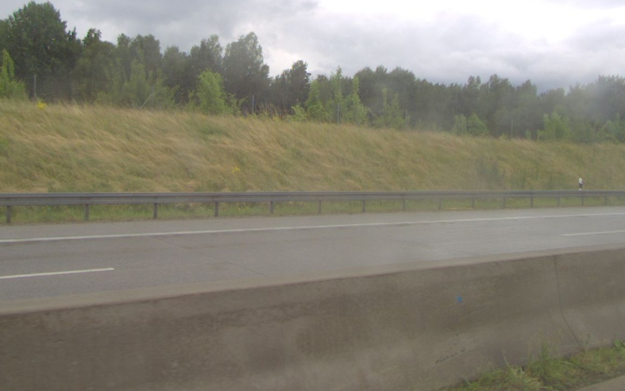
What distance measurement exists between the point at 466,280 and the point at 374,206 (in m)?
16.8

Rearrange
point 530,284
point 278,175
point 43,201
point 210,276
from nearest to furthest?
point 210,276, point 530,284, point 43,201, point 278,175

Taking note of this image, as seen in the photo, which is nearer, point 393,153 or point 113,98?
point 113,98

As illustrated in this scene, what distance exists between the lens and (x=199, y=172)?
832 inches

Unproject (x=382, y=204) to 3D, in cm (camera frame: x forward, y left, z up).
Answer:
(2145, -253, -31)

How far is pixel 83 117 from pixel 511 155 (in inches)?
1017

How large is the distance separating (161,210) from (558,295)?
44.3ft

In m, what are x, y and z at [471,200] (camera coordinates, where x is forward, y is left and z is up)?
(25.27, -6.68, -0.16)

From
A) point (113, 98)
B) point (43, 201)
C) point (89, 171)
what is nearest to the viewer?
point (43, 201)

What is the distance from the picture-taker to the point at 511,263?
185 inches

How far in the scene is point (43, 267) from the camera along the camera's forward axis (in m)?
7.87

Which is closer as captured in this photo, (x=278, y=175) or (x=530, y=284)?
(x=530, y=284)

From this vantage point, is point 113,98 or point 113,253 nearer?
point 113,253

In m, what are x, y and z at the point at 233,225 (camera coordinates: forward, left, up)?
(13.83, 1.96, -0.69)

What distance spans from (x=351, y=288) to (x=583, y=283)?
2.68 m

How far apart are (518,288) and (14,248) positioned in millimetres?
8095

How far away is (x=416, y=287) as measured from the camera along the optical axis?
4031 mm

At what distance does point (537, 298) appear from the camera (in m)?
4.85

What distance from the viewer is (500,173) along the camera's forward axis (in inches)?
1266

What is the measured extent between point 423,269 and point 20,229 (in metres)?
10.3

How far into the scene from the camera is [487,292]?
4.50m

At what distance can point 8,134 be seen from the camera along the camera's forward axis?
1916 centimetres

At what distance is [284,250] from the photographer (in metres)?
10.2
